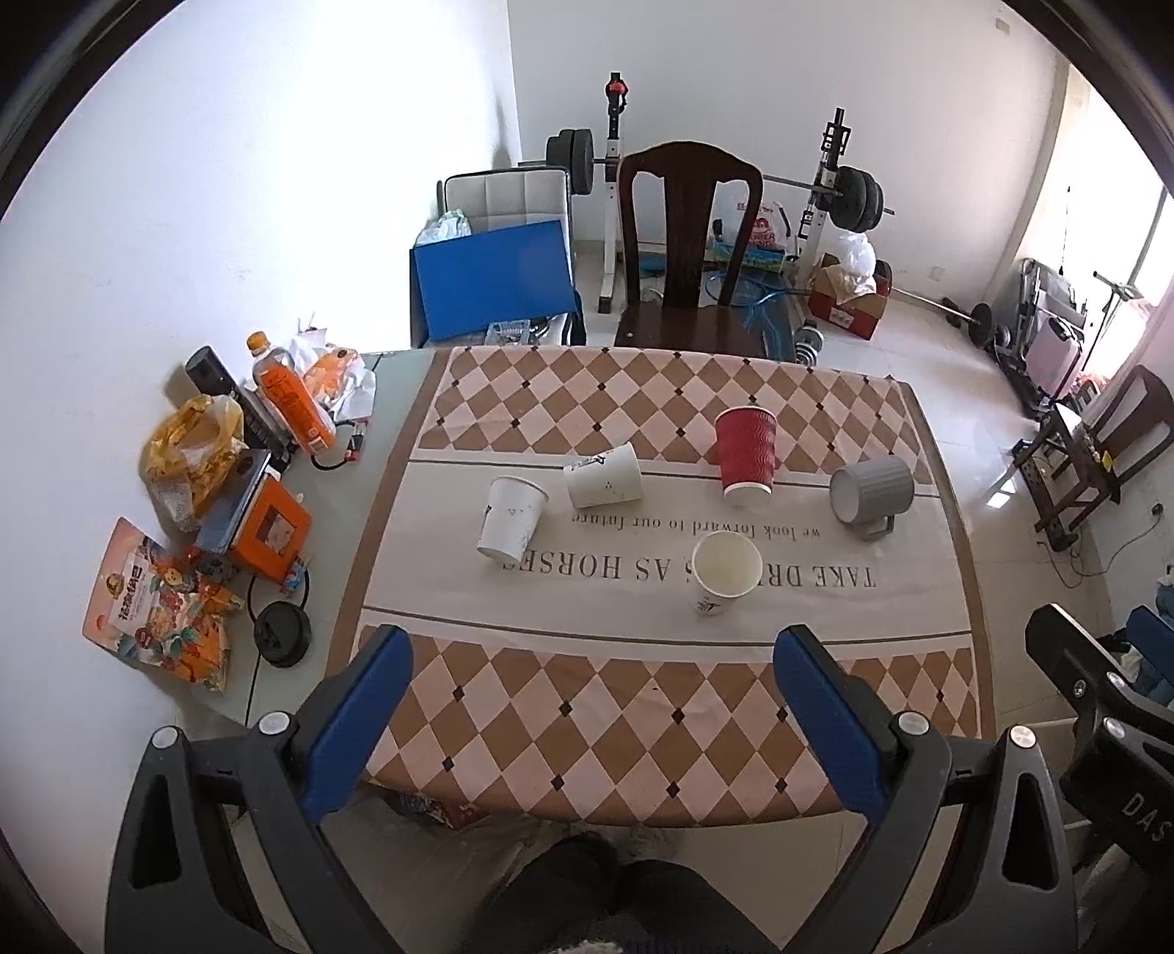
**Question:** is the white cup @ (515,505) more than 4 inches across
Yes or no?
**Answer:** No

**Question:** Taking the white cup @ (515,505) as the fixed target, in which direction, right or left, must the bottle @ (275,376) travel within the frame?
**Answer:** right

**Question:** Compared to the white cup @ (515,505), is the red cup @ (748,428) more to the left or to the right in this photo?
**Answer:** right

